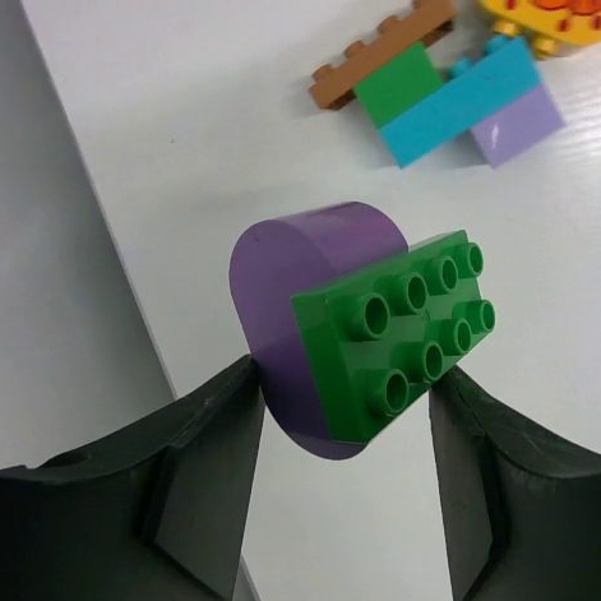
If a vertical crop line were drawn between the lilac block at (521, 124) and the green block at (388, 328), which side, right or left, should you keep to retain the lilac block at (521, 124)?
right
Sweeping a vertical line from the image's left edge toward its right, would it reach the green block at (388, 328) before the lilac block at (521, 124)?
yes
